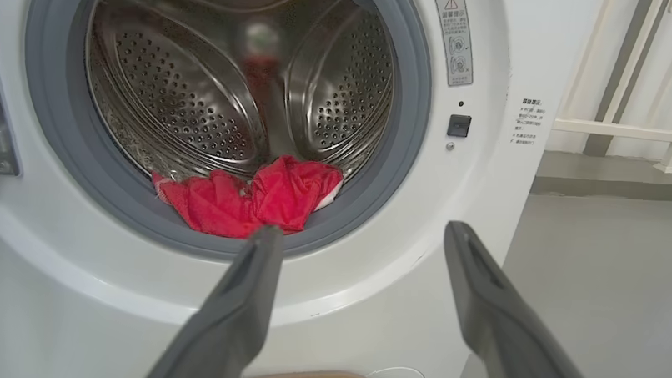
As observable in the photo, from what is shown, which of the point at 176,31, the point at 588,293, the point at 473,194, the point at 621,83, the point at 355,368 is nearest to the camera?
the point at 473,194

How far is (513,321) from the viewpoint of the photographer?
6.9 cm

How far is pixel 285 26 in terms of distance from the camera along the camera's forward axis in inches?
26.10

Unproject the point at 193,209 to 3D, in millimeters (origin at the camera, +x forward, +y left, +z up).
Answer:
(432, 145, -22)

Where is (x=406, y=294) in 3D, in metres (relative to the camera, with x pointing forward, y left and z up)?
(0.463, -0.081, -0.121)

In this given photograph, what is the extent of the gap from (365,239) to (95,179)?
260mm

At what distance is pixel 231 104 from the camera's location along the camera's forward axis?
0.717 meters

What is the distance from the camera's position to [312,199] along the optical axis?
453 mm

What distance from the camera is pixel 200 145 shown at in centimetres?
75.3

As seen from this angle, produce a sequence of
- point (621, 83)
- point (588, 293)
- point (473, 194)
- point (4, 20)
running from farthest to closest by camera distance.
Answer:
point (621, 83), point (588, 293), point (473, 194), point (4, 20)

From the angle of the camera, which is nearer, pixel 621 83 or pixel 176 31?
pixel 176 31

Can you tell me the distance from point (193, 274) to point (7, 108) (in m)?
0.213

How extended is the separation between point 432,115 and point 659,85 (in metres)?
1.600

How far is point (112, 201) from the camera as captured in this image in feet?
1.274

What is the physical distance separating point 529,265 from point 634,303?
249 millimetres

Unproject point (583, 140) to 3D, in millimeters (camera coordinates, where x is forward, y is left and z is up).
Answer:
(1605, -1029, 202)

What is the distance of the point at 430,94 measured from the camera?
0.379 metres

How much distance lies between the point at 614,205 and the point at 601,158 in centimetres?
33.1

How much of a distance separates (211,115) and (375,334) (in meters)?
0.465

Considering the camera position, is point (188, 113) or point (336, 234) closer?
point (336, 234)

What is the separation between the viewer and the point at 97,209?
1.285ft

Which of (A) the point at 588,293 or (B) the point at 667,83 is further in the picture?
(B) the point at 667,83

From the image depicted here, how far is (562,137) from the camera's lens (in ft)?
5.146
